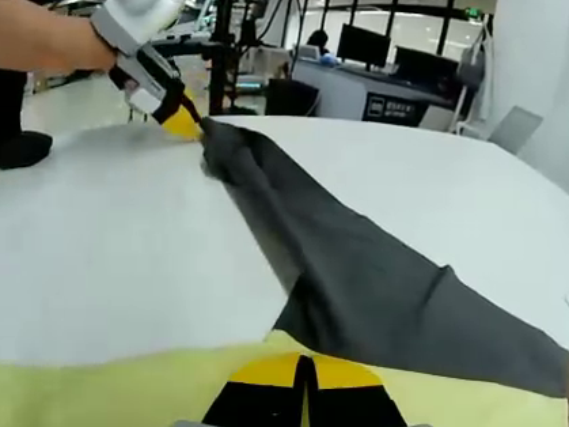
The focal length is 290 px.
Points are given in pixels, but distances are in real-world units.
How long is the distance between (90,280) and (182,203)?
0.316ft

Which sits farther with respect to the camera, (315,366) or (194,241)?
(194,241)

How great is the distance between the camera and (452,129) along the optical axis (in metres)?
1.98

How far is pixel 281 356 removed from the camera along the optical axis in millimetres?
102

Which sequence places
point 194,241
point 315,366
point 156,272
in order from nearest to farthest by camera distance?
point 315,366
point 156,272
point 194,241

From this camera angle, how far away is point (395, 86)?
178.9 centimetres

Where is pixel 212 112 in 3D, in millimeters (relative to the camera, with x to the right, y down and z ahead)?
(-175, -245, 653)

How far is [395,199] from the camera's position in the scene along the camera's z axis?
0.27 metres

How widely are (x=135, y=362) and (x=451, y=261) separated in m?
0.22

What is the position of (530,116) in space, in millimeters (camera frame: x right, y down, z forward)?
(1592, -659, 1287)

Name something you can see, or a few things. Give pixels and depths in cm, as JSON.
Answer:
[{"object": "garment", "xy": [376, 278], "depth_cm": 16.5}]

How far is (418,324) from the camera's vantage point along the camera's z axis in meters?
0.13

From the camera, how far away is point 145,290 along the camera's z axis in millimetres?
141

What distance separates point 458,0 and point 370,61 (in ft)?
5.38

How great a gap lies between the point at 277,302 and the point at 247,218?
0.08 meters

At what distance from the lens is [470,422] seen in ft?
0.28

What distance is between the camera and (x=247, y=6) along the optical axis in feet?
7.10

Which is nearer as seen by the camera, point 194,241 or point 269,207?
point 194,241
